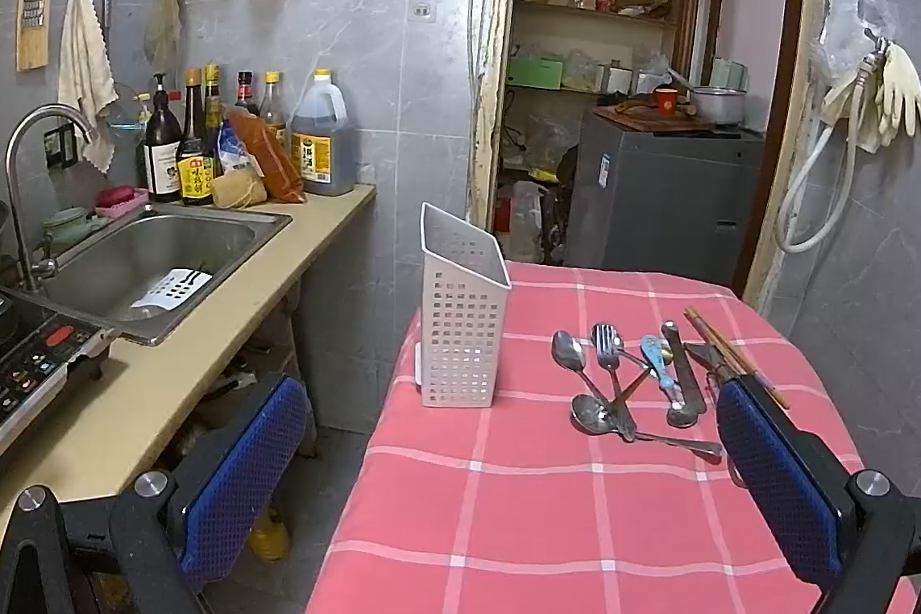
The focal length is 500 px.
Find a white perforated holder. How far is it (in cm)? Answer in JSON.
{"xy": [459, 346], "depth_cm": 43.3}
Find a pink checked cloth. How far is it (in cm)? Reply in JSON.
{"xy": [512, 568], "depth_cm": 28.3}
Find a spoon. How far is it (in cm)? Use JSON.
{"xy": [589, 415], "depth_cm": 45.1}
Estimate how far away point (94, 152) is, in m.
0.659
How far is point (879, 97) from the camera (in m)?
0.742
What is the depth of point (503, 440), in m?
0.423
